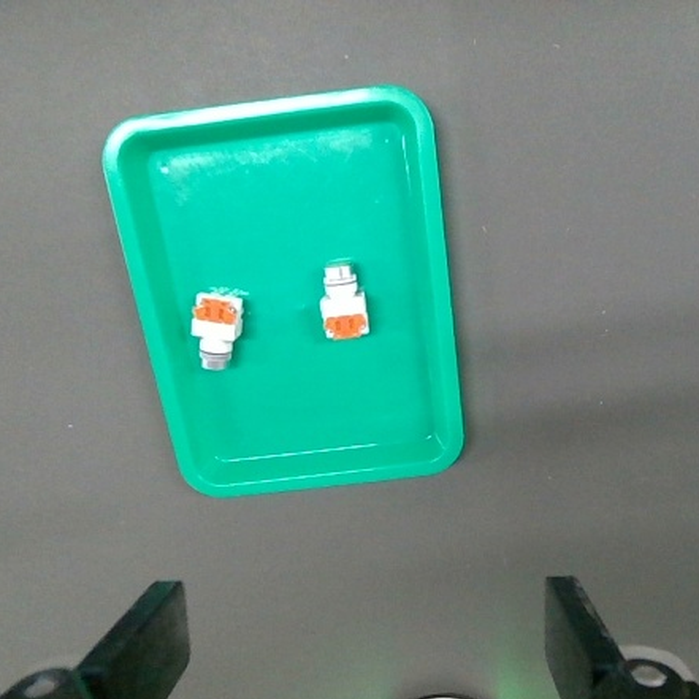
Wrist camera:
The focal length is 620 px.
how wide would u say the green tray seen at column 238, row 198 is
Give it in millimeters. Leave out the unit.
264
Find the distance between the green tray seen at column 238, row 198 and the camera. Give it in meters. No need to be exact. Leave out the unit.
0.52
